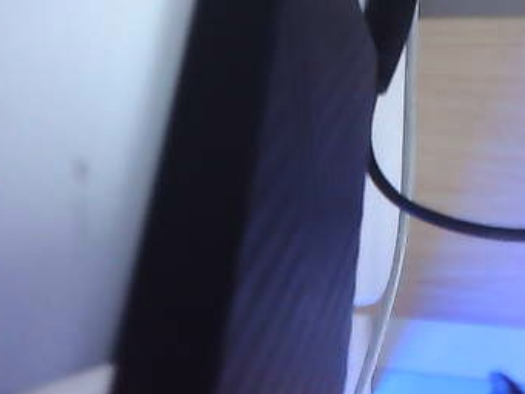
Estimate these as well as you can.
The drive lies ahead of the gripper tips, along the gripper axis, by 1.6 cm.
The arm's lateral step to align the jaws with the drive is 0.1 cm right.
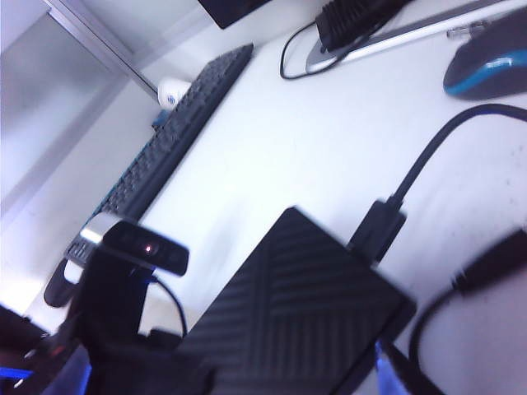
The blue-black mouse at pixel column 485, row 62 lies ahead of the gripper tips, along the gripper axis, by 18.5 cm.
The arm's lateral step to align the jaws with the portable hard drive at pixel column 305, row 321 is 2.4 cm right.
